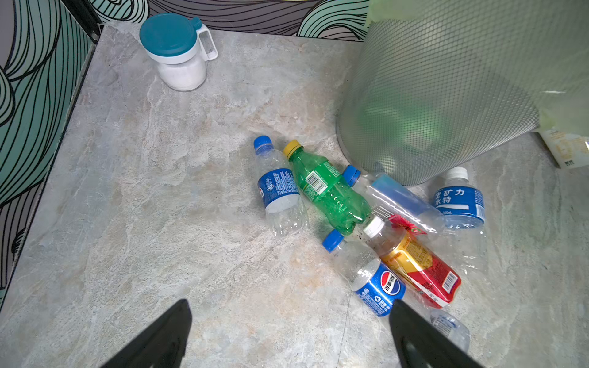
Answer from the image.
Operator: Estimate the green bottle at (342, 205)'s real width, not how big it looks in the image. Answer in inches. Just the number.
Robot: 2
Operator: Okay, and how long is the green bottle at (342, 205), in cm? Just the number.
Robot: 16
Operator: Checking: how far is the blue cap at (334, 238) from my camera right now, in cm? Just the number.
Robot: 29
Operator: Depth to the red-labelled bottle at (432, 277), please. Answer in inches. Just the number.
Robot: 11
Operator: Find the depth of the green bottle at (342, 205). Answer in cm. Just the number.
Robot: 30
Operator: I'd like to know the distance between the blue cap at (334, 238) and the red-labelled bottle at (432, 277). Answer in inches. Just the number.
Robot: 5
